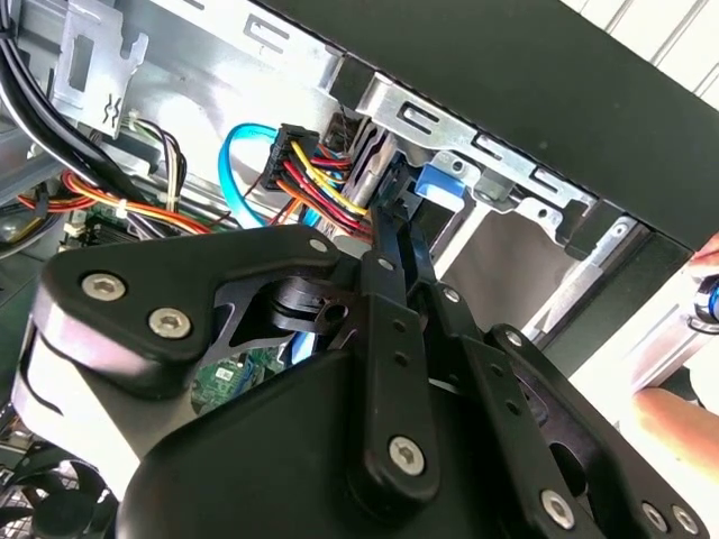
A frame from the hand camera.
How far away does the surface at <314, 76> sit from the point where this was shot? Around 12.3 centimetres
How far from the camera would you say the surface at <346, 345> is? Around 9.5 centimetres
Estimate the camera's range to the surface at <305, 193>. Around 16.2 centimetres
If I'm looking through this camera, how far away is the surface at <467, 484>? Around 7.3 centimetres
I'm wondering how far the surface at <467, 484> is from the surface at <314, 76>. Around 10.6 centimetres
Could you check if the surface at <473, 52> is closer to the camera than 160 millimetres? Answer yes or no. Yes
